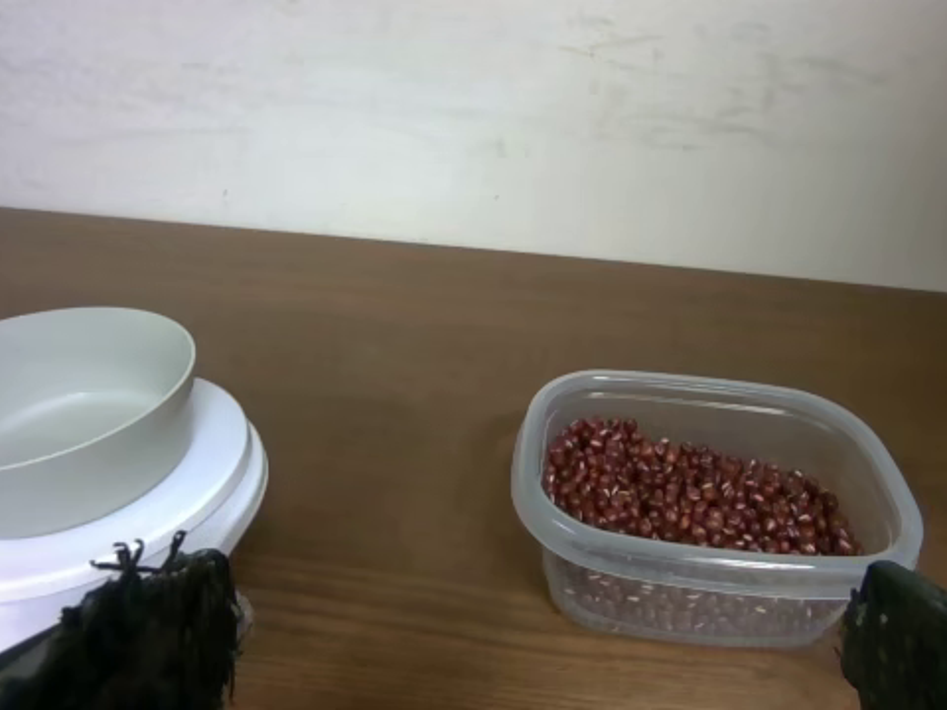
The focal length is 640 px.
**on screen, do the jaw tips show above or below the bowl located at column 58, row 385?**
Below

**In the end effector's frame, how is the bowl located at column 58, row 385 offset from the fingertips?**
Left 24.4 centimetres, down 7.3 centimetres, forward 20.4 centimetres

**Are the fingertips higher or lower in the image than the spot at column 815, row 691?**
Higher

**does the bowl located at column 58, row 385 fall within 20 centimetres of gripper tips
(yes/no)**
No

